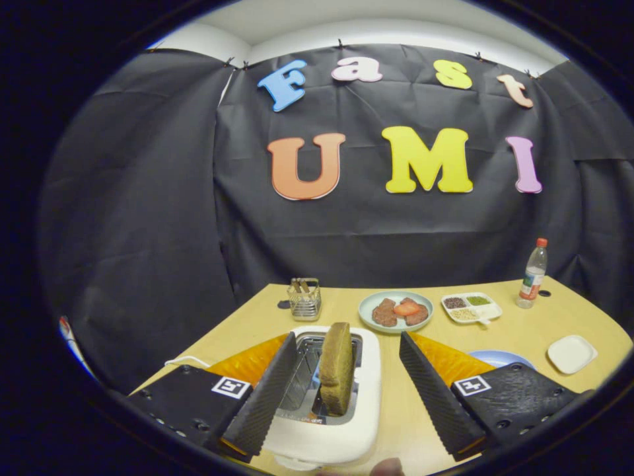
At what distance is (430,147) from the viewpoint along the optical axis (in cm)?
68.1

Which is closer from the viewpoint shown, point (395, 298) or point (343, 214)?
point (395, 298)

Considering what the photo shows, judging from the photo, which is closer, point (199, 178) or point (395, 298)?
point (395, 298)

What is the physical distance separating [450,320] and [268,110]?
3.788ft

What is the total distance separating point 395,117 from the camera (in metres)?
0.691

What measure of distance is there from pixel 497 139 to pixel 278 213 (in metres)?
1.037

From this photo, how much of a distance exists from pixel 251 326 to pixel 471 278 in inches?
33.70

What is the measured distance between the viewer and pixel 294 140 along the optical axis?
791mm

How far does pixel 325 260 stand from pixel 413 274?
35.4 centimetres

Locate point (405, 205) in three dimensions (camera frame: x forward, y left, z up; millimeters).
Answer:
(745, -331, 142)

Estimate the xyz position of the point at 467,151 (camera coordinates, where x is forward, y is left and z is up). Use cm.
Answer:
(63.4, -59.4, 42.2)

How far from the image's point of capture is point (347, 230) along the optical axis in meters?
0.803

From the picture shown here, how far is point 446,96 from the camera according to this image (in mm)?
596

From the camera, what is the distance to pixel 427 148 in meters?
0.686

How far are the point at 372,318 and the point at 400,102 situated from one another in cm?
94.3

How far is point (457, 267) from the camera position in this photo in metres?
0.720

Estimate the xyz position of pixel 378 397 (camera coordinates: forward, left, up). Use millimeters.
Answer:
(123, -43, -156)

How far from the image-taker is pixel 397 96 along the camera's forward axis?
2.183 feet

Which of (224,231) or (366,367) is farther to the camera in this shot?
(224,231)

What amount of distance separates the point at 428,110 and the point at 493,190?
1.574ft

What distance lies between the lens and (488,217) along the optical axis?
652mm
